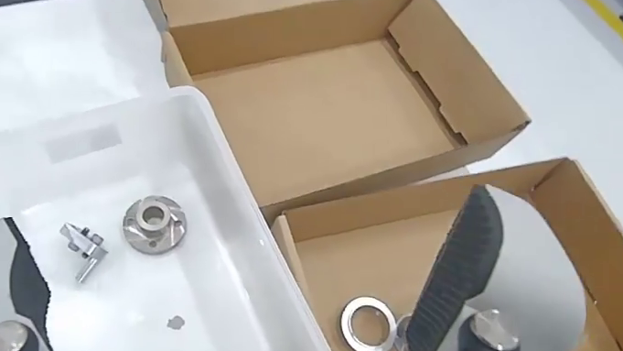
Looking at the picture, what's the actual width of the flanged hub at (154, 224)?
54 millimeters
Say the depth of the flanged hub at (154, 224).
388 millimeters
